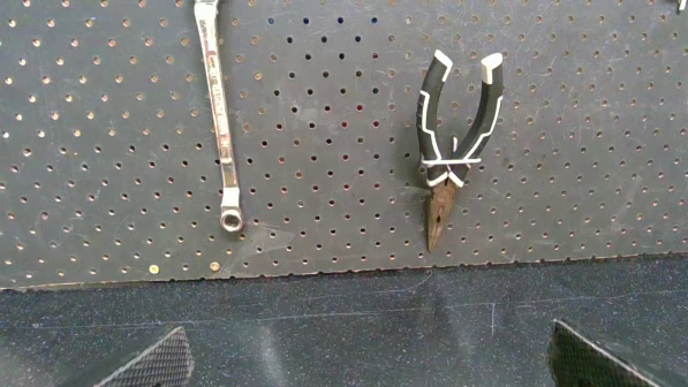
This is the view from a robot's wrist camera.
**How far does the TCP still need to travel forward to reach the level of the slim silver wrench seen at (209,17)? Give it in inches. Use a full sentence.**
Depth-wise, along the approach, the slim silver wrench seen at (209,17) lies in front of the fingers by 8.5 inches.

**how far up or down should you move the gripper, in its own frame, to line up on the slim silver wrench seen at (209,17)? Give it in inches. Use a full sentence.**
In tool coordinates, the vertical delta from the gripper's pointing axis to the slim silver wrench seen at (209,17) is 3.1 inches up.

**Quick sanity check: is the pliers seen at (450,165) closer than 4.6 inches to the end effector tips?**
no

**Check the distance from my fingertips to the pegboard seen at (603,177). Give it in inches. Use a full sentence.**
Measured at the fingertips, my distance to the pegboard seen at (603,177) is 12.7 inches.

